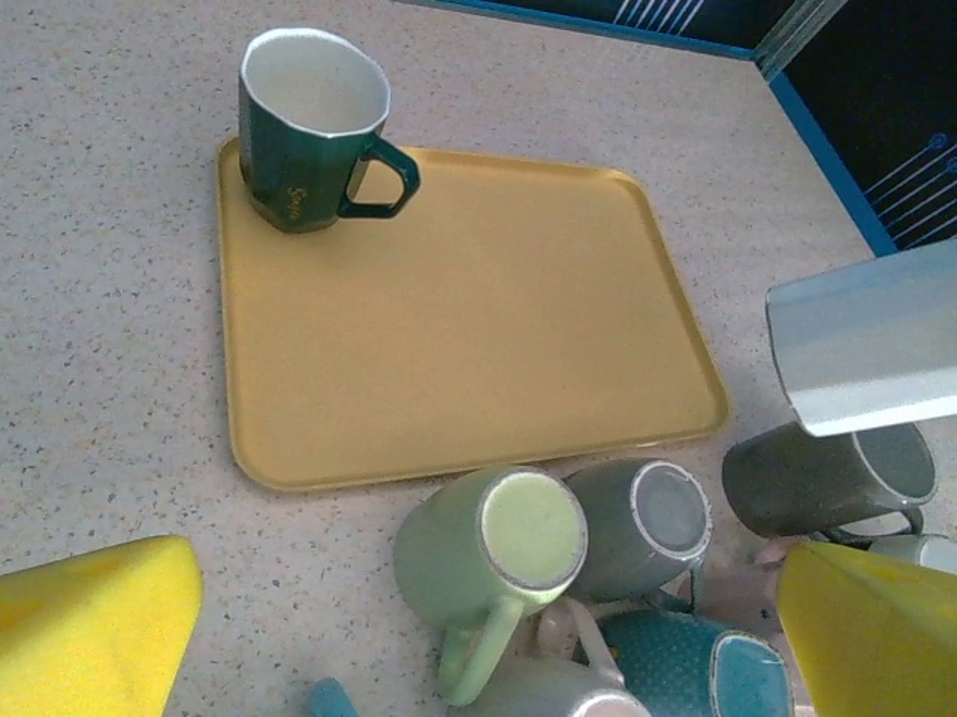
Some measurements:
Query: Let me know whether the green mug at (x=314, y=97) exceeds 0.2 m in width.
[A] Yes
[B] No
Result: [B]
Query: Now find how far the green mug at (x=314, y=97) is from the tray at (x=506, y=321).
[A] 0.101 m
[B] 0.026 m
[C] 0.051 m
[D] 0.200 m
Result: [D]
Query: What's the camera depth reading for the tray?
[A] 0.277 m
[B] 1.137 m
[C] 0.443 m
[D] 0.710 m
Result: [C]
